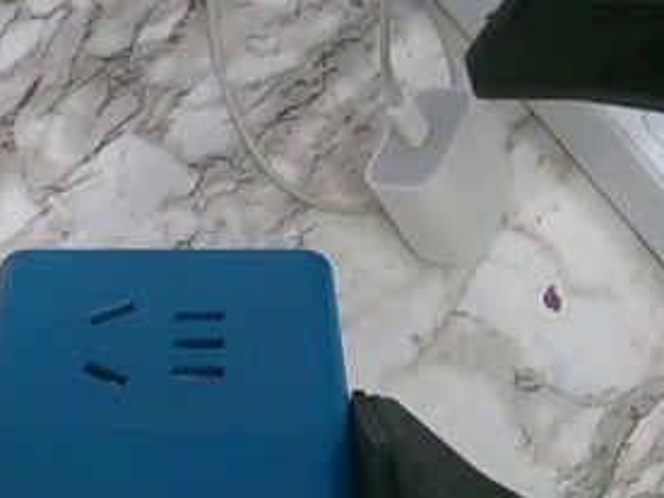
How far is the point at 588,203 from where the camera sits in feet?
1.251

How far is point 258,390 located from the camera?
138mm

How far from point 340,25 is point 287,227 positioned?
0.260 feet

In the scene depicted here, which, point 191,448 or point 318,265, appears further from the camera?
point 318,265

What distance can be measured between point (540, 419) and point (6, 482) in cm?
26.0

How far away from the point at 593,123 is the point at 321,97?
10.0 centimetres

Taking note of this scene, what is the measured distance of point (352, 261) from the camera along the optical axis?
0.331 metres

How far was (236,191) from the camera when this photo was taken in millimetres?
316

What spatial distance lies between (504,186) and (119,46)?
13.7 cm

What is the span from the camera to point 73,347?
0.143 meters

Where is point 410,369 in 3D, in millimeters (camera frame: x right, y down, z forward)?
(26, 42, 332)

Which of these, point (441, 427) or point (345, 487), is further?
point (441, 427)

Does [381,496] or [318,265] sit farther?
[318,265]

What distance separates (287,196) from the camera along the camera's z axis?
1.064 feet

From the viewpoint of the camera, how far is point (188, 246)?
12.00 inches

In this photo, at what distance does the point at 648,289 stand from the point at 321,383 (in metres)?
0.275

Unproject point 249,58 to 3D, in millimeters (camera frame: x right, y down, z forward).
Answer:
(-29, -65, 328)

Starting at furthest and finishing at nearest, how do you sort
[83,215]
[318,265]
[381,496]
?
[83,215] > [318,265] > [381,496]

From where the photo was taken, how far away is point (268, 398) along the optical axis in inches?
5.39

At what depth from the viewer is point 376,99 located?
1.142 feet

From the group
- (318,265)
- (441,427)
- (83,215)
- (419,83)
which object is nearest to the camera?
(318,265)

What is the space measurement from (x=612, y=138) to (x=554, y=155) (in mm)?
25

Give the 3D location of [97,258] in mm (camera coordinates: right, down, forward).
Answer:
(-41, 2, 160)
